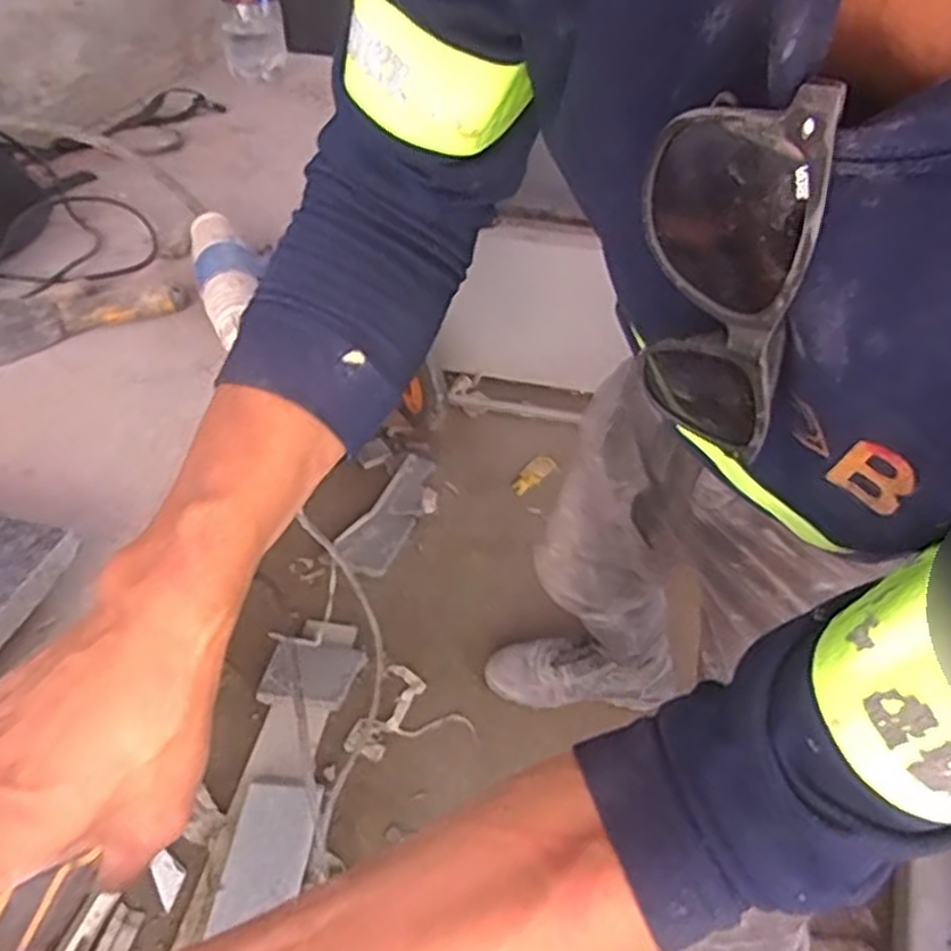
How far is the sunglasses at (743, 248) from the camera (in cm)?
24.5
